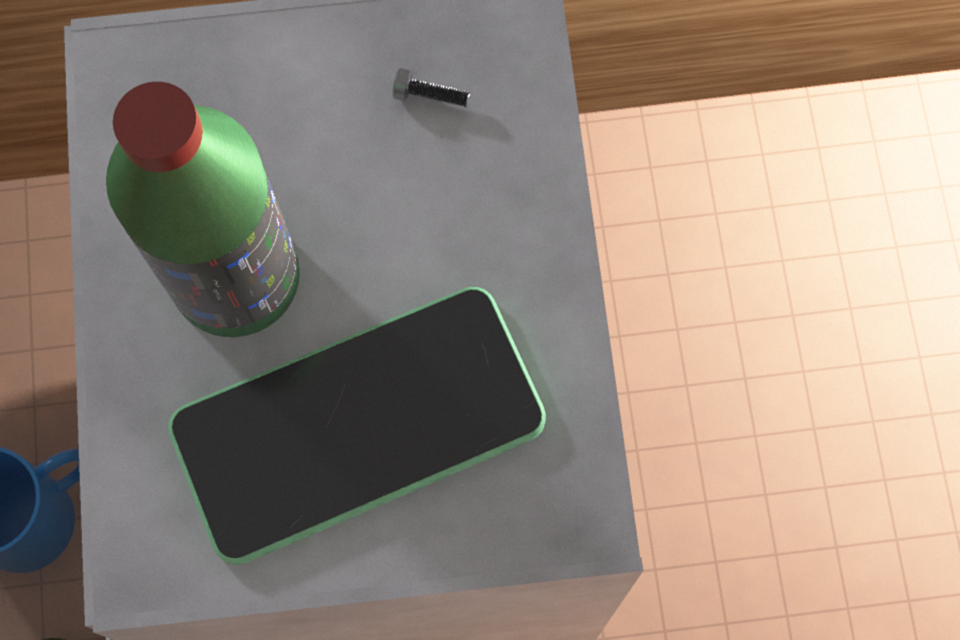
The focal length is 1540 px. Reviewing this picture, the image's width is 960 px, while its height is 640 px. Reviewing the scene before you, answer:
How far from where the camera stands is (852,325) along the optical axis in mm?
1326

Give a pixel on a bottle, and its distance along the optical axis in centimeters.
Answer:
(201, 211), 58.3 centimeters

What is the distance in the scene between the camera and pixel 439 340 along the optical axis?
2.304 ft

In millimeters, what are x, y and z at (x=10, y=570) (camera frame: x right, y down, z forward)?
(-382, 204, 1256)

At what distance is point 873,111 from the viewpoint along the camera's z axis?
4.537ft

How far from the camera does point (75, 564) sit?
1.274 meters

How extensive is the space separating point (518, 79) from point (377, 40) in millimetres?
72

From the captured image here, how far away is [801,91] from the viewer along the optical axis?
54.69 inches

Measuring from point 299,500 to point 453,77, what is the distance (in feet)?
0.718

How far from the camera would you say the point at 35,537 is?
1.202m

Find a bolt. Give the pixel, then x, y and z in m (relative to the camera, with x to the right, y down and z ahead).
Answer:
[426, 90], at (-0.025, -0.109, 0.735)

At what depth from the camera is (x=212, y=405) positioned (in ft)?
2.279

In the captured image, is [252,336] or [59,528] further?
[59,528]

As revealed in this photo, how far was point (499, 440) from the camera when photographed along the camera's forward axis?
27.11 inches

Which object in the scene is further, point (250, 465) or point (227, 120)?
point (250, 465)

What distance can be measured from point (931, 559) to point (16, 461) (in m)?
0.747

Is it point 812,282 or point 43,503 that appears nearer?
point 43,503

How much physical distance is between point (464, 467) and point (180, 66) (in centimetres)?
24.3

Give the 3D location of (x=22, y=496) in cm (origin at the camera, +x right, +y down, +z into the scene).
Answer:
(-38.1, 14.7, 128.7)
